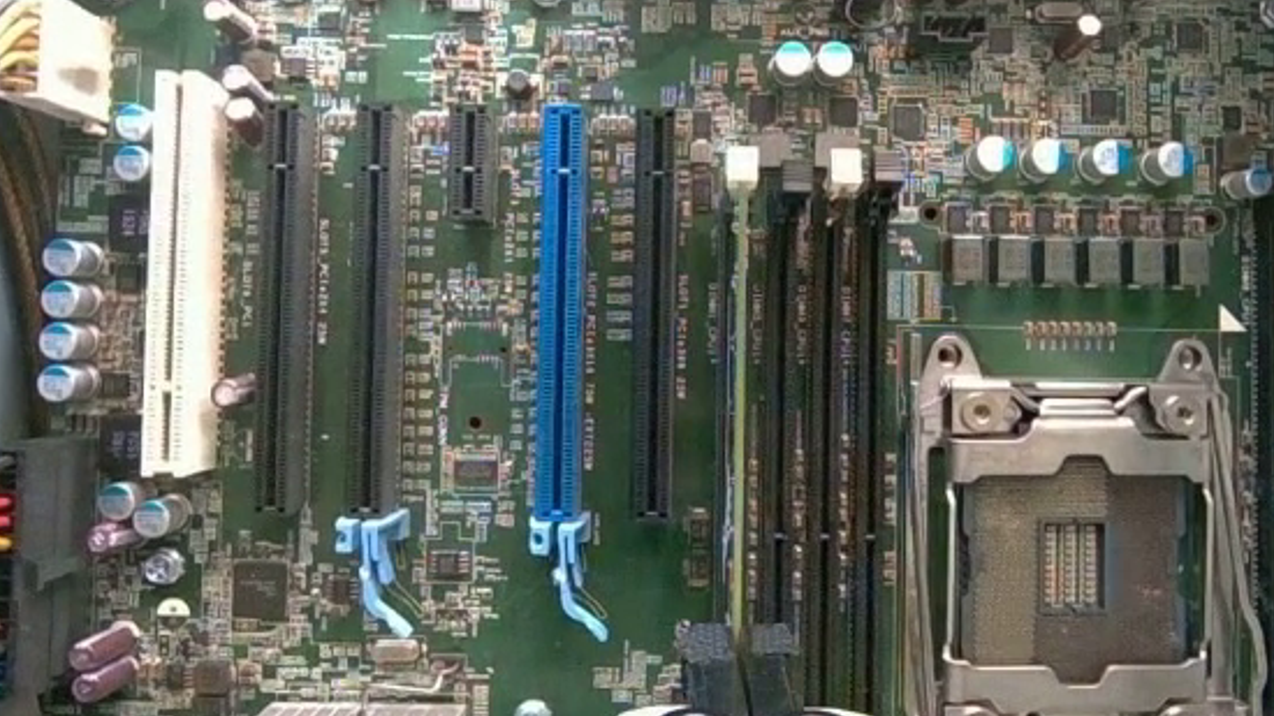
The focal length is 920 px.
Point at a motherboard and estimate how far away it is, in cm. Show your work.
Pixel: (557, 304)
Edge pixels: (42, 387), (1258, 362)
Apparent span = √((1258 − 42)² + (387 − 362)²) = 1216 px
Physical span ≈ 27.5 cm
Distance = focal length × physical span / apparent span = 920 × 27.5 / 1216 = 20.8 cm
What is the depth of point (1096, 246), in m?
0.208
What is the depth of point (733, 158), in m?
0.192
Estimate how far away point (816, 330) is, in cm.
20.8
